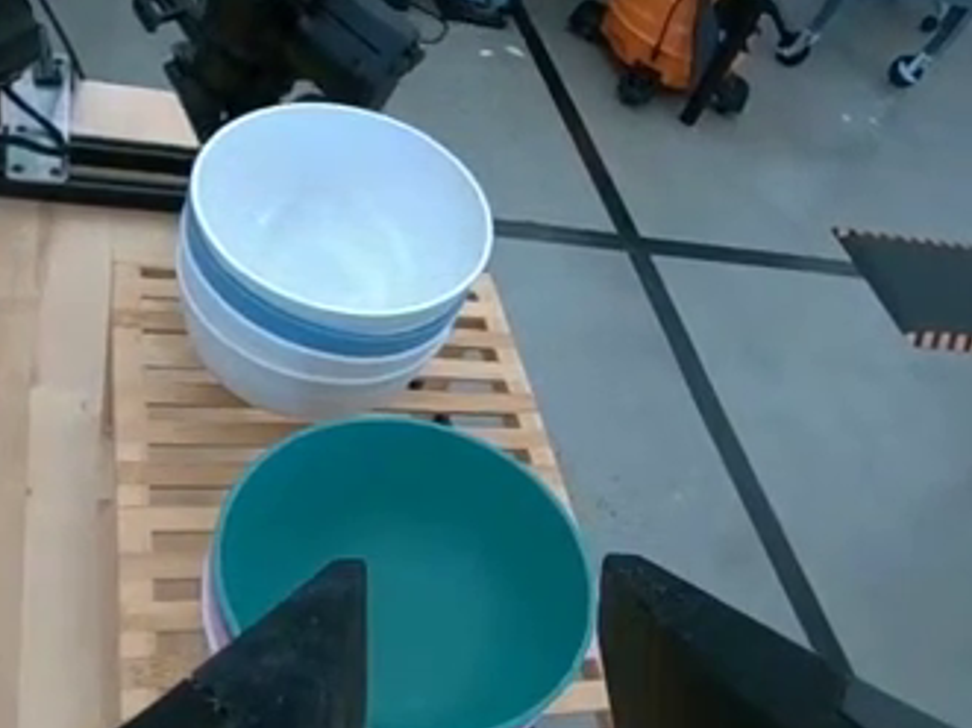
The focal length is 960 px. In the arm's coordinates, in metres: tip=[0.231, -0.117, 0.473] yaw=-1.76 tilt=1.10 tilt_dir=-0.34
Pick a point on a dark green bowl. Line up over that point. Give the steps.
Dark green bowl: at (403, 579)
Going straight down, the gripper lands: below the picture
Offset right in the picture ≈ 0.066 m
Offset up in the picture ≈ 0.165 m
Picture right, in the arm's axes = (cos(yaw), sin(yaw)) = (cos(-1.76), sin(-1.76)) = (-0.188, -0.982)
Picture up, in the arm's axes = (-sin(yaw), cos(yaw)) = (0.982, -0.188)
Move = offset right × picture right + offset up × picture up = 0.066 × (-0.188, -0.982) + 0.165 × (0.982, -0.188) = (0.150, -0.096) m
New position = tip + move = (0.231, -0.117) + (0.150, -0.096) = (0.381, -0.213) m
Distance to move = √(0.150² + (-0.096)²) = 0.178 m
Lined up already (within 0.02 m)? 0.178 ≥ 0.02, so no
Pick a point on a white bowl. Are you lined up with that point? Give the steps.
White bowl: at (333, 206)
Going straight down, the gripper lands: below the picture
Offset right in the picture ≈ 0.020 m
Offset up in the picture ≈ 0.383 m
Picture right, in the arm's axes = (cos(yaw), sin(yaw)) = (cos(-1.76), sin(-1.76)) = (-0.188, -0.982)
Picture up, in the arm's axes = (-sin(yaw), cos(yaw)) = (0.982, -0.188)
Move = offset right × picture right + offset up × picture up = 0.020 × (-0.188, -0.982) + 0.383 × (0.982, -0.188) = (0.372, -0.092) m
New position = tip + move = (0.231, -0.117) + (0.372, -0.092) = (0.603, -0.209) m
Distance to move = √(0.372² + (-0.092)²) = 0.383 m
Lined up (within 0.02 m)? 0.383 ≥ 0.02, so no
